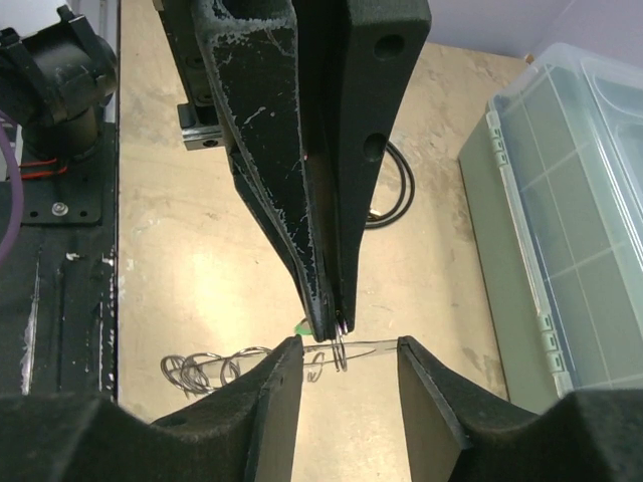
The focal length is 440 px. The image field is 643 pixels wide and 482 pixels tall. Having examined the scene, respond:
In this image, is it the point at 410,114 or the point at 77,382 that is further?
the point at 410,114

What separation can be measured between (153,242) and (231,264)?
0.266ft

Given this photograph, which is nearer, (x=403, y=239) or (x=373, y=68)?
(x=373, y=68)

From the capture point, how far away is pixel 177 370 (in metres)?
0.412

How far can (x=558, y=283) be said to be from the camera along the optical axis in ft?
1.382

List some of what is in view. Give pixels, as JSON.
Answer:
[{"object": "ring", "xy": [337, 353]}]

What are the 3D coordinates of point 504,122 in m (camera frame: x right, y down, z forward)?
(0.229, -0.149, 0.528)

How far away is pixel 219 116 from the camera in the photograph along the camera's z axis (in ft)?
0.399

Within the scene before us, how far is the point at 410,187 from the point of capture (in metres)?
0.592

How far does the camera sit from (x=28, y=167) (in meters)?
0.449

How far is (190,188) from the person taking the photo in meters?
0.501

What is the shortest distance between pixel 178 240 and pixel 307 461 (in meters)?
0.256

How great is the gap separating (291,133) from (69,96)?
0.331m

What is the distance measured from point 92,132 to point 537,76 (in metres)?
0.489

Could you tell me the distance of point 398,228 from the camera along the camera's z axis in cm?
55.6

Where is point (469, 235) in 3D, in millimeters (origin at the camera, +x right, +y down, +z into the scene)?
(204, -8, 585)

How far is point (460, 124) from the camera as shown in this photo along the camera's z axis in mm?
683
